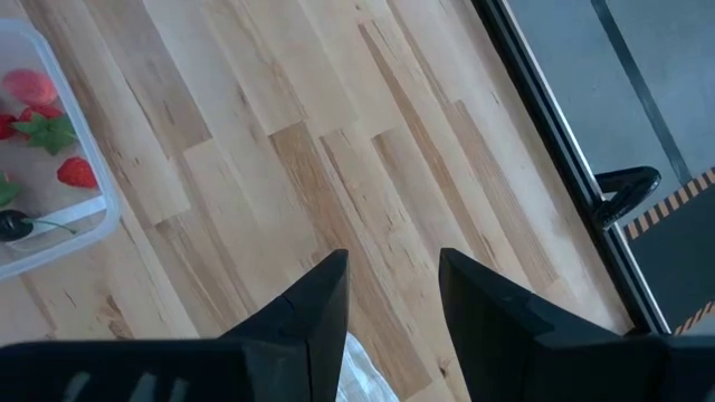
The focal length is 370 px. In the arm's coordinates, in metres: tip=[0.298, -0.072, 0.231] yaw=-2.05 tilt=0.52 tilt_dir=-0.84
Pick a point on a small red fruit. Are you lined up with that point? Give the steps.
Small red fruit: at (75, 174)
Going straight down, the gripper lands at: (323, 253)
Error right in the picture ≈ -0.204 m
Error up in the picture ≈ 0.062 m
Picture right, in the arm's axes = (cos(yaw), sin(yaw)) = (cos(-2.05), sin(-2.05)) = (-0.461, -0.887)
Picture up, in the arm's axes = (-sin(yaw), cos(yaw)) = (0.887, -0.461)
Move = error right × picture right + error up × picture up = -0.204 × (-0.461, -0.887) + 0.062 × (0.887, -0.461) = (0.149, 0.152) m
Goal = tip + move = (0.298, -0.072) + (0.149, 0.152) = (0.447, 0.080) m
Distance to move = √(0.149² + 0.152²) = 0.213 m
Lined up (within 0.02 m)? 0.213 ≥ 0.02, so no
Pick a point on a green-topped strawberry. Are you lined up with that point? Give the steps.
Green-topped strawberry: at (48, 128)
Going straight down, the gripper lands at: (323, 253)
Error right in the picture ≈ -0.220 m
Error up in the picture ≈ 0.095 m
Picture right, in the arm's axes = (cos(yaw), sin(yaw)) = (cos(-2.05), sin(-2.05)) = (-0.461, -0.887)
Picture up, in the arm's axes = (-sin(yaw), cos(yaw)) = (0.887, -0.461)
Move = error right × picture right + error up × picture up = -0.220 × (-0.461, -0.887) + 0.095 × (0.887, -0.461) = (0.186, 0.151) m
Goal = tip + move = (0.298, -0.072) + (0.186, 0.151) = (0.484, 0.079) m
Distance to move = √(0.186² + 0.151²) = 0.240 m
Lined up (within 0.02 m)? 0.240 ≥ 0.02, so no
